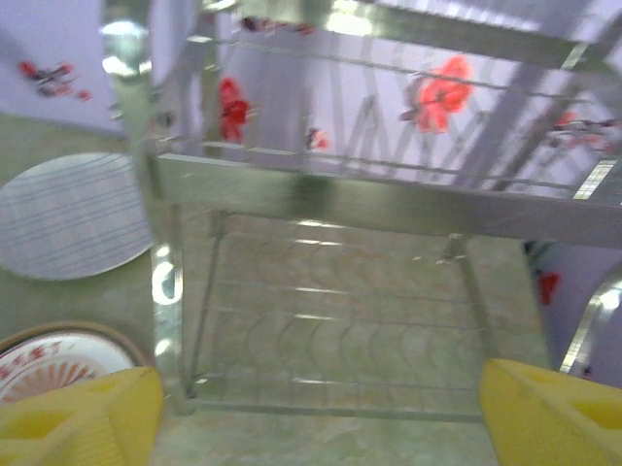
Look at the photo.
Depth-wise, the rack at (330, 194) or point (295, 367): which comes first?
It looks like the rack at (330, 194) is nearer.
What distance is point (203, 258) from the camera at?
The depth is 56.5 centimeters.
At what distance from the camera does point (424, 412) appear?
Roughly 46.8 centimeters.
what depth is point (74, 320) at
That's 47.6 centimeters.
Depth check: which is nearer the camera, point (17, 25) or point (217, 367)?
Pretty sure it's point (217, 367).
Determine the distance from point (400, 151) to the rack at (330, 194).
Around 47.0 centimeters, point to point.
